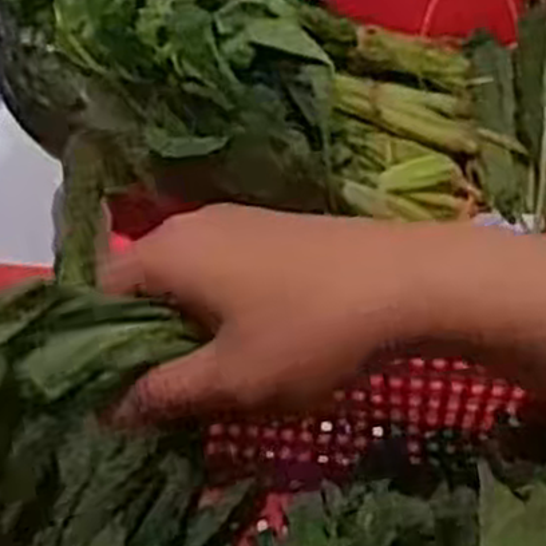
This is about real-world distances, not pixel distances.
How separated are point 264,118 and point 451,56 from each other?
225 millimetres

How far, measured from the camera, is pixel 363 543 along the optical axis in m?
0.715

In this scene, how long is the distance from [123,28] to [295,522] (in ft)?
1.174

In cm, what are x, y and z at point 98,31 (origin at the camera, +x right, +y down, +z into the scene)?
(-10.3, -14.4, 66.0)

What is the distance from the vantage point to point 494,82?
90.2cm

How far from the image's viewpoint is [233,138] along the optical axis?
679 mm

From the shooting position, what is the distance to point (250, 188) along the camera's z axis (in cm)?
69.0

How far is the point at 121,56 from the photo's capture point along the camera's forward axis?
663 millimetres

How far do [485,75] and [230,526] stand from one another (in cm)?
43.4

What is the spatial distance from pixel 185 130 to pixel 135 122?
32mm

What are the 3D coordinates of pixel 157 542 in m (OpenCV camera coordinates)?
(-0.083, 0.195, 0.764)

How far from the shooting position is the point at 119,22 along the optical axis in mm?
656

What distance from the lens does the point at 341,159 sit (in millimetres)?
790

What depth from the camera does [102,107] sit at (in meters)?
0.681

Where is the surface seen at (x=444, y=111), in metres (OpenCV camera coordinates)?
(0.140, -0.130, 0.859)

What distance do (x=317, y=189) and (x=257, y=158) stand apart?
0.179 ft

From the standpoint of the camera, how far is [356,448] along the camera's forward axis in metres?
0.830
